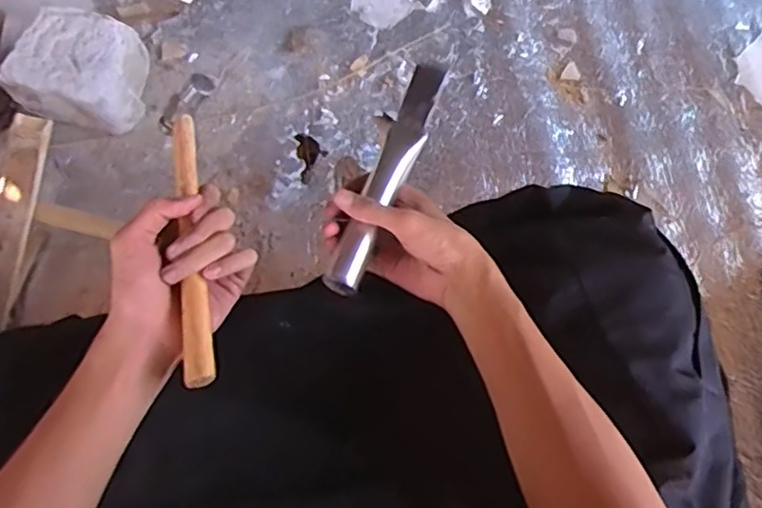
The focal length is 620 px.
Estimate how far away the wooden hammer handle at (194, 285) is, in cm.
50.8
